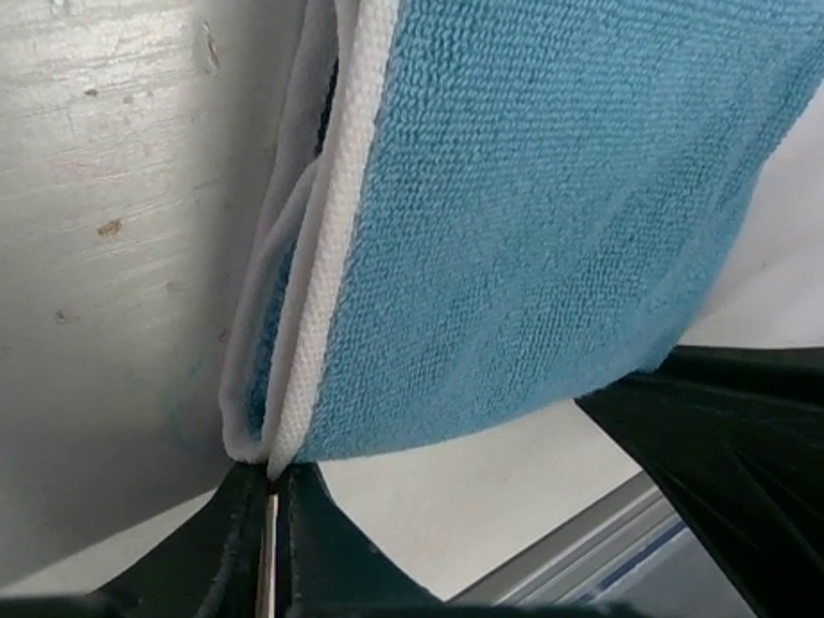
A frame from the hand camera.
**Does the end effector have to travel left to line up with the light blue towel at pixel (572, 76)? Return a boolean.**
False

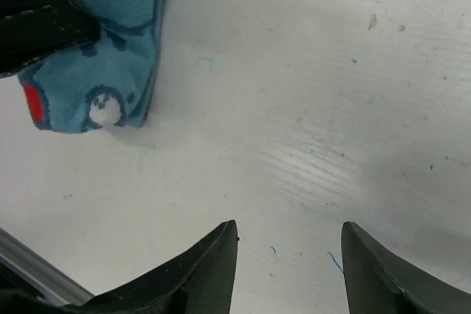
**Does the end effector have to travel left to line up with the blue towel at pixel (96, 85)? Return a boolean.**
True

